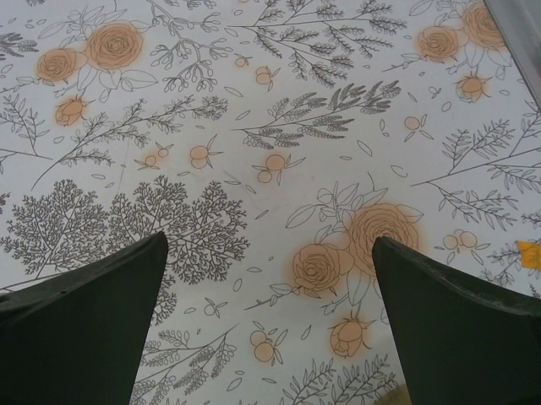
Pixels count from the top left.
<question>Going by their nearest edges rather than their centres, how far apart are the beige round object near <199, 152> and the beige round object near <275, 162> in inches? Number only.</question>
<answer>1.4</answer>
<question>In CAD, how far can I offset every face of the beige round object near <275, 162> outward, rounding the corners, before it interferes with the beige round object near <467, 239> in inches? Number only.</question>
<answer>4.3</answer>
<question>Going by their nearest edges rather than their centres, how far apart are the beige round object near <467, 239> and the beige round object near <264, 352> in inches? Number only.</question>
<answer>4.8</answer>
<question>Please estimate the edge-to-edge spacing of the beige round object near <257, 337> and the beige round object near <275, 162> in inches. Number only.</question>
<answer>3.6</answer>
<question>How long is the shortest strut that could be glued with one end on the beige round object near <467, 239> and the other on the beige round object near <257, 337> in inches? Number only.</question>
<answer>4.8</answer>
